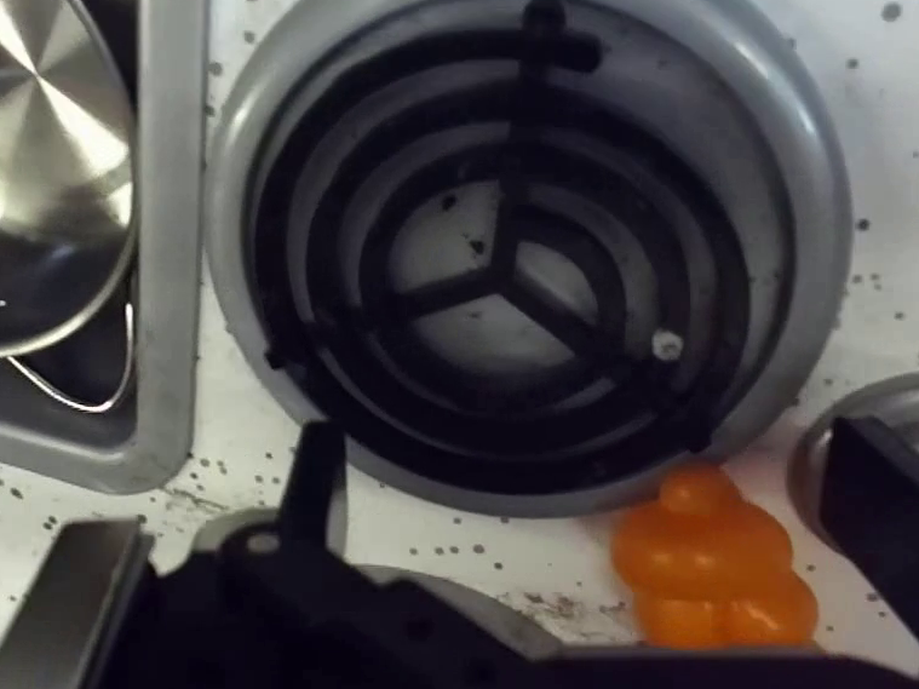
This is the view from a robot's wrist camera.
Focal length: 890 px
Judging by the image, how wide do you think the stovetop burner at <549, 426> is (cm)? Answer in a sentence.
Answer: In reality, the stovetop burner at <549, 426> is 10.1cm wide.
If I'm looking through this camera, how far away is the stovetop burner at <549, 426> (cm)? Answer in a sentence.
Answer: The depth of the stovetop burner at <549, 426> is 20.2cm.
